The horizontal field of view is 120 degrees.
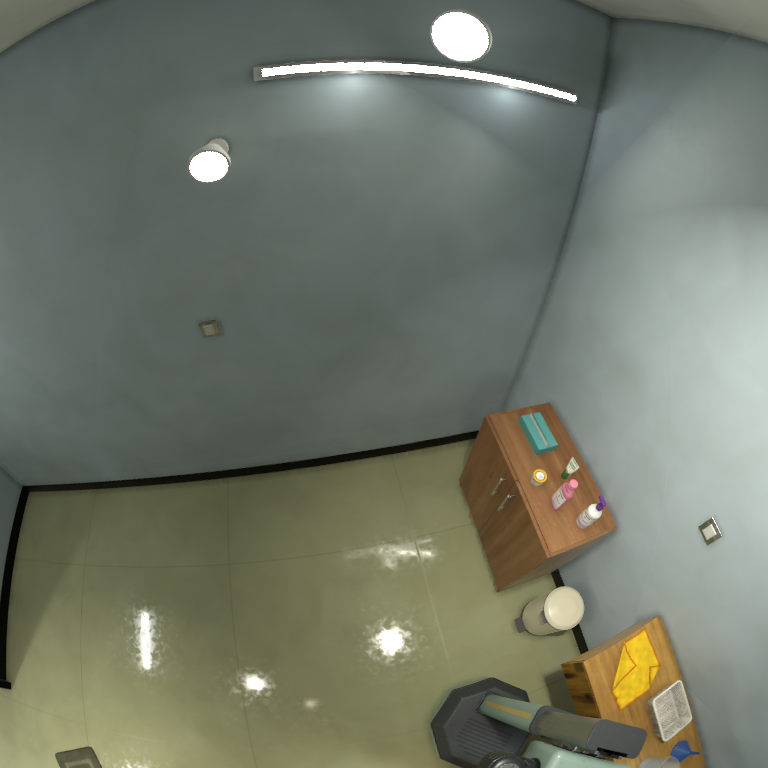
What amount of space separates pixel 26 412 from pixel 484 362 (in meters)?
2.90

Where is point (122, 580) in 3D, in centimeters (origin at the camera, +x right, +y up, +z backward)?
(-176.5, -132.7, -177.4)

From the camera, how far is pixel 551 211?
1.42 m

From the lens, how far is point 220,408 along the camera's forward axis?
188.9 centimetres

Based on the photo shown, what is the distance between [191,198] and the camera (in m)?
1.07

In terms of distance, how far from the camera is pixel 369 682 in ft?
5.08

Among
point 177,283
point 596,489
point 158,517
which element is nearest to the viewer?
point 177,283

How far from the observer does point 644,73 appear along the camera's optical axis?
2.447ft

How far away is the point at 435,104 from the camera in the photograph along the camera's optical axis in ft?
3.32

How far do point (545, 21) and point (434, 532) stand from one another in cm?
270.2

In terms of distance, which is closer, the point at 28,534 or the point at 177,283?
the point at 177,283

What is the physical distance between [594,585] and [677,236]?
1731 mm

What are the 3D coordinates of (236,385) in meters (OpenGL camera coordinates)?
(-0.765, -0.008, -1.793)

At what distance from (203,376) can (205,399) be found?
0.18 meters

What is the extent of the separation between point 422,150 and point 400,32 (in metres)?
0.46

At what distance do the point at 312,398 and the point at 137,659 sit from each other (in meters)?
2.06

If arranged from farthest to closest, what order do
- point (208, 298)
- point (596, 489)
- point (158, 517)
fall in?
point (158, 517)
point (596, 489)
point (208, 298)

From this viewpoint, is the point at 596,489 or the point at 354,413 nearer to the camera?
the point at 596,489

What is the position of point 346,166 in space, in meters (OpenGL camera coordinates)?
(-0.133, 0.772, -1.138)

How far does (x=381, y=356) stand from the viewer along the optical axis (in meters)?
1.87

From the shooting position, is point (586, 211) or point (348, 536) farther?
point (348, 536)

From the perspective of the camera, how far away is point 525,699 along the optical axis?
1.28m

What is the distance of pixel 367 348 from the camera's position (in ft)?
5.95
